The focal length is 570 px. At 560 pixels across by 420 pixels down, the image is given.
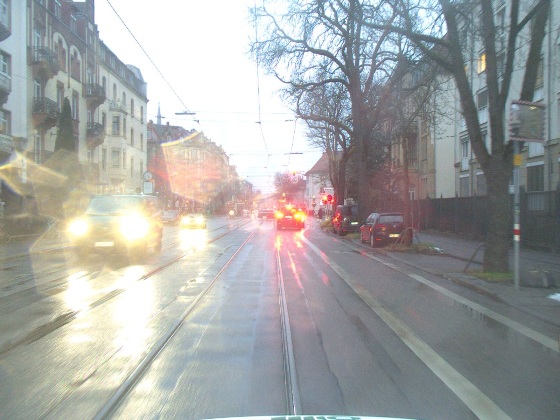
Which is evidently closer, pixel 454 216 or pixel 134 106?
pixel 454 216

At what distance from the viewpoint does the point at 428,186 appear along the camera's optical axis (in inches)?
2158

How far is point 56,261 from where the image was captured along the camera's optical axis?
1693 cm

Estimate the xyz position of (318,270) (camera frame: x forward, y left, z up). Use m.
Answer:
(14.08, -0.96, -1.43)

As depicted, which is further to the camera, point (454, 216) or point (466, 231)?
point (454, 216)

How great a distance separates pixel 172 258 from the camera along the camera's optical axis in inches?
687

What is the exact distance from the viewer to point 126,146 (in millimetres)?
61068

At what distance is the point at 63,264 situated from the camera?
1617 cm

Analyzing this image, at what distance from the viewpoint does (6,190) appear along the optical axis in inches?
1201

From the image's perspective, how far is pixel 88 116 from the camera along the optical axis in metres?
51.7

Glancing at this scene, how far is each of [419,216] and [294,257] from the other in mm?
20179

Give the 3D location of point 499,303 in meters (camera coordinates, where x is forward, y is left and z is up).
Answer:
(9.98, -3.90, -1.58)

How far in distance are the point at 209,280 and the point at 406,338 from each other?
19.4ft

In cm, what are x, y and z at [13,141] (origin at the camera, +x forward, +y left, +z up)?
(3404, 1596, 392)

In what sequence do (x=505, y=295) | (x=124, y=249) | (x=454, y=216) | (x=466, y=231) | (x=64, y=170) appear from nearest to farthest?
(x=505, y=295) < (x=124, y=249) < (x=466, y=231) < (x=454, y=216) < (x=64, y=170)

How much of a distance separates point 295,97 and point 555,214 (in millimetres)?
19701

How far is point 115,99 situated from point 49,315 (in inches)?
2212

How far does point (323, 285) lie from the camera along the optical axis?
11501 millimetres

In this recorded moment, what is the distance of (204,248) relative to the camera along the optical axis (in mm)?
21749

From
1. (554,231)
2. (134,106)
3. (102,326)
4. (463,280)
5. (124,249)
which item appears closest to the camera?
(102,326)

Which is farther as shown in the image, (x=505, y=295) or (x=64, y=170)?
(x=64, y=170)

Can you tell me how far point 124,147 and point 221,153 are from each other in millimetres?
18070

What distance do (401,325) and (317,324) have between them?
1145mm
